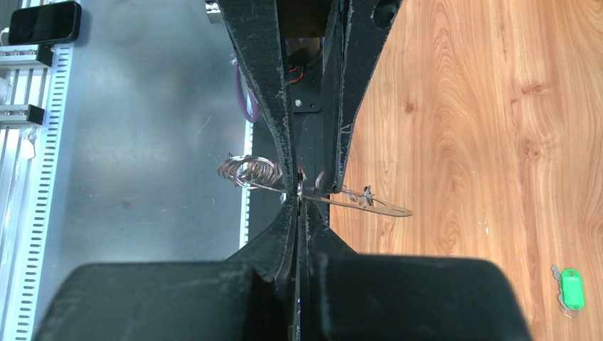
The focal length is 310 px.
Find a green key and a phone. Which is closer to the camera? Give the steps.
Green key: pixel (572, 289), depth ≈ 37.7 cm
Phone: pixel (45, 25), depth ≈ 55.2 cm
Compare the depths: 37.7 < 55.2
Closer to the camera: green key
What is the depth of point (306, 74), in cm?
46.8
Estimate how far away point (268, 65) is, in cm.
10.2
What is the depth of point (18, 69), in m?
0.56
